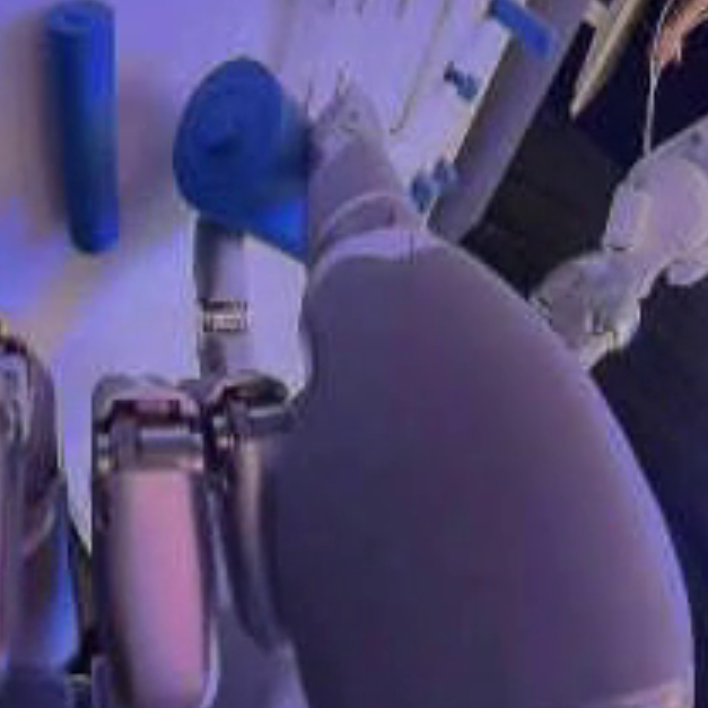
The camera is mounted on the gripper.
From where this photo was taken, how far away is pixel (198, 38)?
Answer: 107 mm
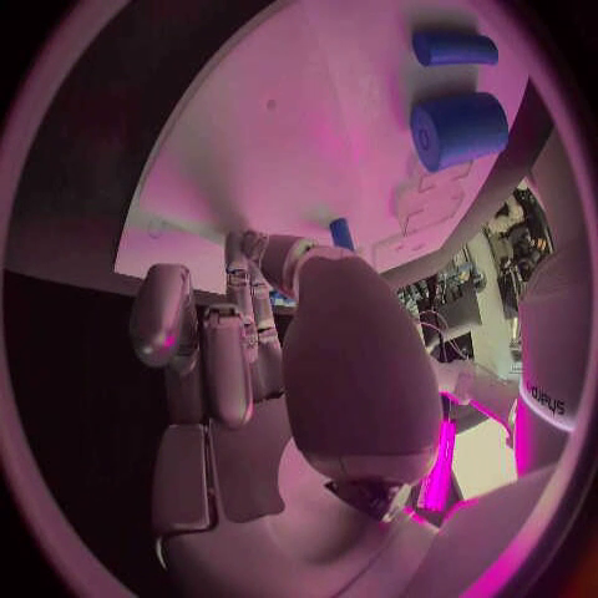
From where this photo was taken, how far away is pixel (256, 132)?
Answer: 65 mm
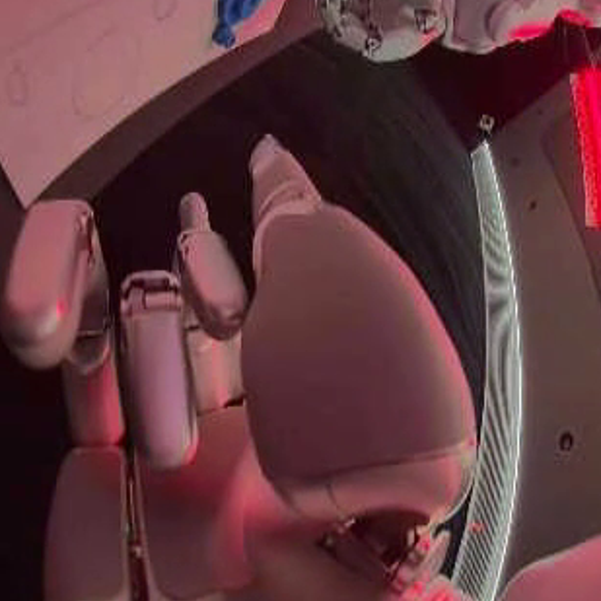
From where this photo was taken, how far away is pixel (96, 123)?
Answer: 158 mm
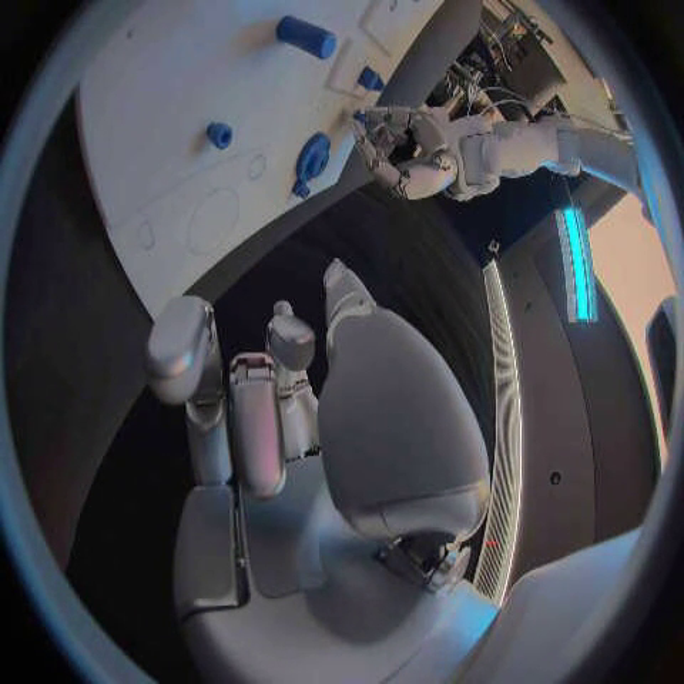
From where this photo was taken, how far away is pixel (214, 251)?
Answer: 197 mm
